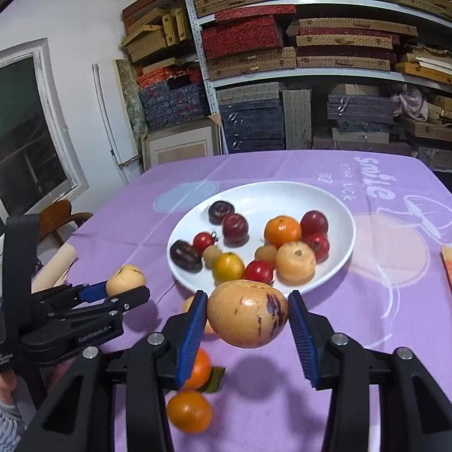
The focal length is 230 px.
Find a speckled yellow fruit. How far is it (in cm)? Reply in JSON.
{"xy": [247, 313], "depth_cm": 9.9}
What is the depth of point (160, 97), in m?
1.327
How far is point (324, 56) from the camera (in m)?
0.850
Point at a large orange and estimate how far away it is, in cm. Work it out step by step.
Location: (281, 230)
Endpoints: (264, 236), (299, 224)
Size in pixels = √((299 - 264)² + (236 - 224)²) = 37 px
Actual size ≈ 4.6 cm
Depth = focal length · actual size / size in pixels = 230 · 4.6 / 37 = 28.6 cm
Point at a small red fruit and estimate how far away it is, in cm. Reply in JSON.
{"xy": [318, 242], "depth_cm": 25.3}
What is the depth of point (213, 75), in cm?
108.9
